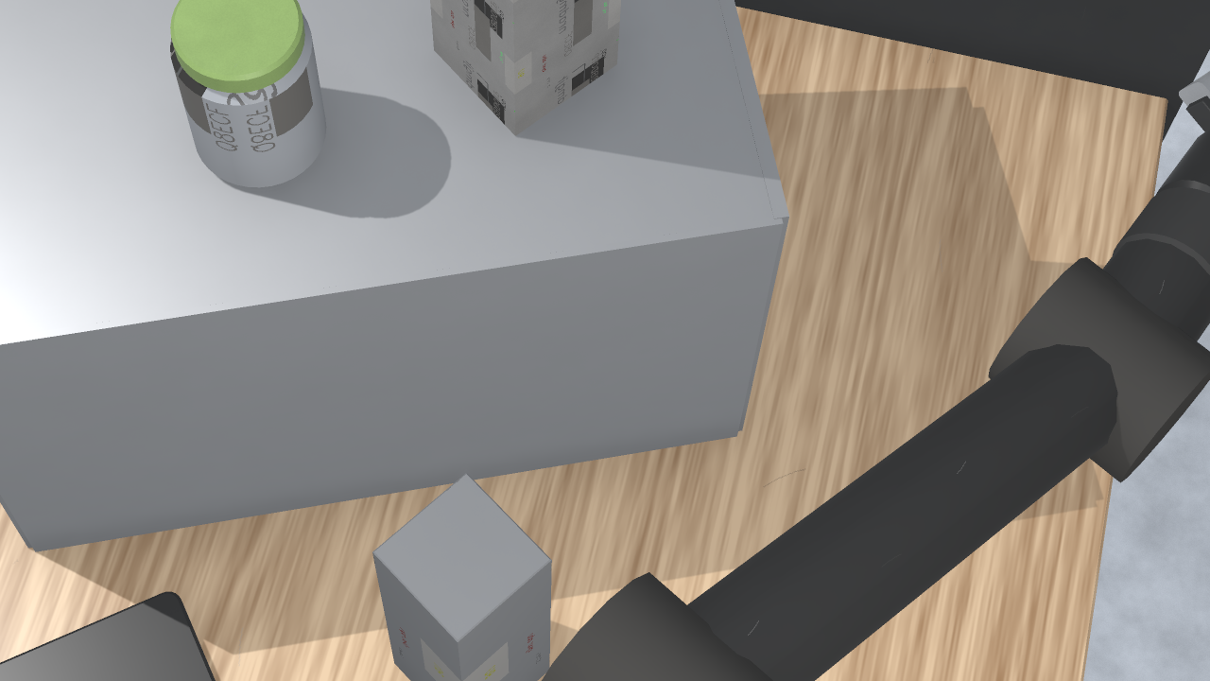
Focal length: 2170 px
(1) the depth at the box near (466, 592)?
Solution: Depth: 115.3 cm.
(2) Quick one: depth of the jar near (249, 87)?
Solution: Around 106.5 cm.
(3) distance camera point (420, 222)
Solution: Roughly 114.9 cm from the viewpoint.
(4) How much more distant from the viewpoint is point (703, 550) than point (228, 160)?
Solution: 25.7 cm farther.
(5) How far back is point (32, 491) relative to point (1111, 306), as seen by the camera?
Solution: Something like 18.4 cm.
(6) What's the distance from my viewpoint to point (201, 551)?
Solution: 137.3 cm from the camera.
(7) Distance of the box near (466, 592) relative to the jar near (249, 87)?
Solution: About 29.0 cm apart.
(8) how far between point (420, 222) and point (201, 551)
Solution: About 33.7 cm, straight-line.
